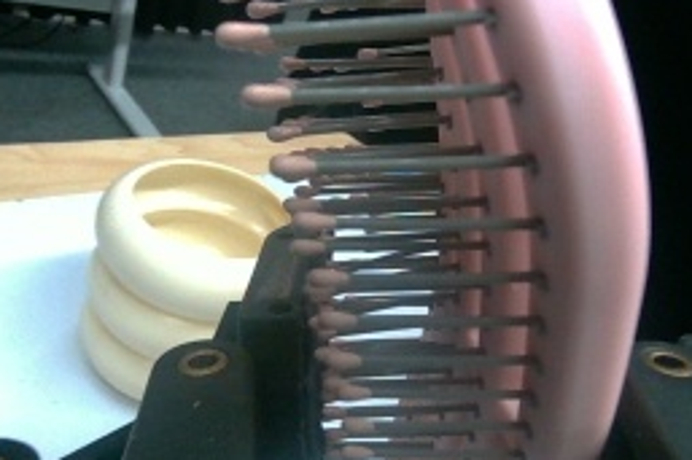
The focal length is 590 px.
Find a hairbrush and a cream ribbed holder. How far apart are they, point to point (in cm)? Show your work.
Hairbrush: pixel (440, 445), depth ≈ 7.9 cm
Cream ribbed holder: pixel (189, 216), depth ≈ 30.9 cm
Offset in the image plane ≈ 10.6 cm
Depth offset = 30.9 - 7.9 = 23.0 cm
Total distance = √(offset in the image plane² + depth offset²) = √(10.6² + 23.0²) = 25.3 cm
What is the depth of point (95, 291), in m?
0.275
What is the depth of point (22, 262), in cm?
34.1
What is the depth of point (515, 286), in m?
0.065
